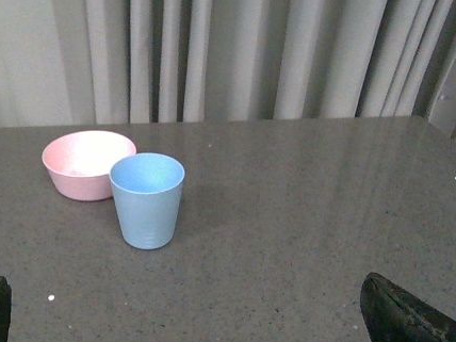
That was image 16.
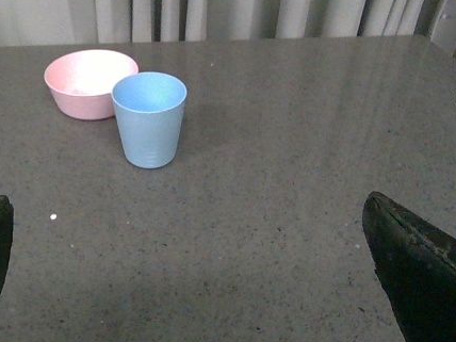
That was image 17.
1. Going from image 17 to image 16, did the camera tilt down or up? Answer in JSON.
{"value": "up"}
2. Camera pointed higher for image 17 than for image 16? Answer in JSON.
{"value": "no"}
